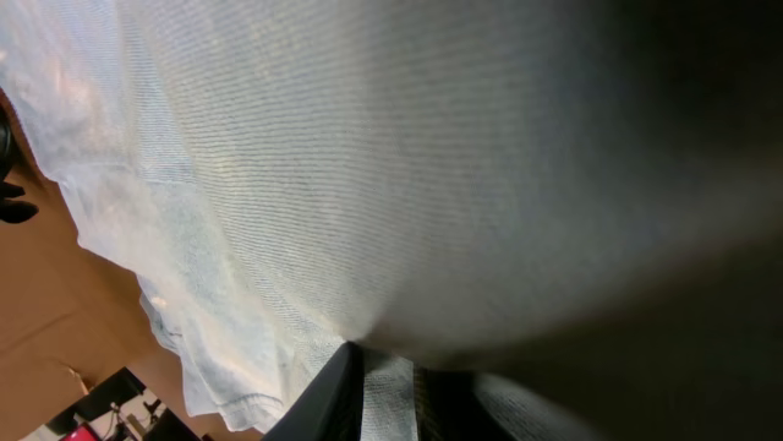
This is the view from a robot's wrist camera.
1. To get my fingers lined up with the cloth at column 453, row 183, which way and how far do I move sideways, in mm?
right: 12 mm
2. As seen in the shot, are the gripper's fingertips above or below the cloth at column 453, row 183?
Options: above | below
below
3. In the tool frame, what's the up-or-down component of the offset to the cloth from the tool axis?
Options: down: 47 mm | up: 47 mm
up: 47 mm
